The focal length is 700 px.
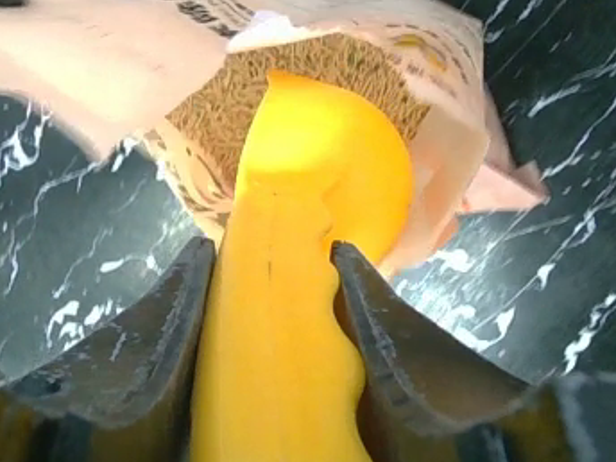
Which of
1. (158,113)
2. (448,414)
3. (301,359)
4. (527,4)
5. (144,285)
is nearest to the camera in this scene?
(448,414)

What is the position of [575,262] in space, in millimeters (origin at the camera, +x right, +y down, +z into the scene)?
(143, 16, 380)

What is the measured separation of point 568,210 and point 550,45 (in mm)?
88

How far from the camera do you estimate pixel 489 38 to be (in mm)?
377

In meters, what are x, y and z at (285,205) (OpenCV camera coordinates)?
(-0.005, -0.006, 0.154)

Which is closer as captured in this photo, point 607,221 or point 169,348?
point 169,348

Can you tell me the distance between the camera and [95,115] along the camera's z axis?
16.7cm

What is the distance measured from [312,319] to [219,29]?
11.6cm

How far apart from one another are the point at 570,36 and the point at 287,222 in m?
0.281

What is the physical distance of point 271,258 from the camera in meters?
0.127

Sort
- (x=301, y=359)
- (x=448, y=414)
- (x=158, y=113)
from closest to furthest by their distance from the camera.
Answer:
1. (x=448, y=414)
2. (x=301, y=359)
3. (x=158, y=113)

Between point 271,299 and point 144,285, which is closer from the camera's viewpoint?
point 271,299

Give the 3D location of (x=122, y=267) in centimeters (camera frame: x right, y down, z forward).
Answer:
(-12.4, 2.4, 46.9)

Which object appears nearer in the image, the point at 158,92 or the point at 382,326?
the point at 382,326

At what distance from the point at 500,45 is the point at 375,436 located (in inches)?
13.15

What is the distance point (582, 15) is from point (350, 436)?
1.115 ft

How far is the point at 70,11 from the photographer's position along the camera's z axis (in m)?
0.189

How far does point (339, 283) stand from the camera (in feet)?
0.394

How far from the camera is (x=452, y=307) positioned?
0.404m

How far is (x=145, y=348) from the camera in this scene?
0.092 meters

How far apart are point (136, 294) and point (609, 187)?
296mm

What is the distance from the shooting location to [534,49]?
37.1cm

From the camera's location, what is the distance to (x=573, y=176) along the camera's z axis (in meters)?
0.374
